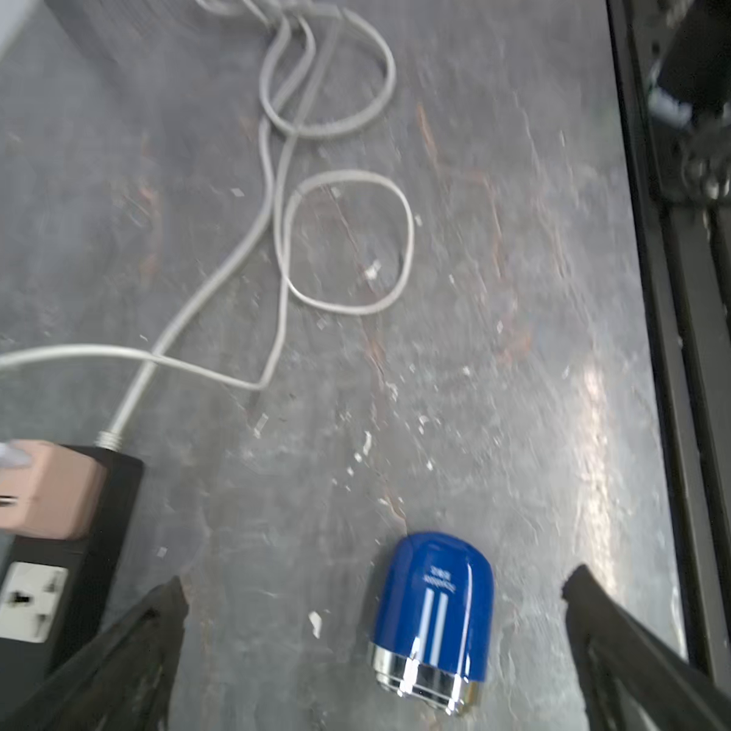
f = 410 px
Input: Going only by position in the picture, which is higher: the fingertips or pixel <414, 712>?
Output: The fingertips
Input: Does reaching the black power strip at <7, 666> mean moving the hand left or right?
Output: Left
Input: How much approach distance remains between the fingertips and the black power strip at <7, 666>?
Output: 6.1 cm
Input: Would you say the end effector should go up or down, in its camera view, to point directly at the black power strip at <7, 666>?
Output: Down
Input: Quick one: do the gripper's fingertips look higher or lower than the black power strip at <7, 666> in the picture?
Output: Higher
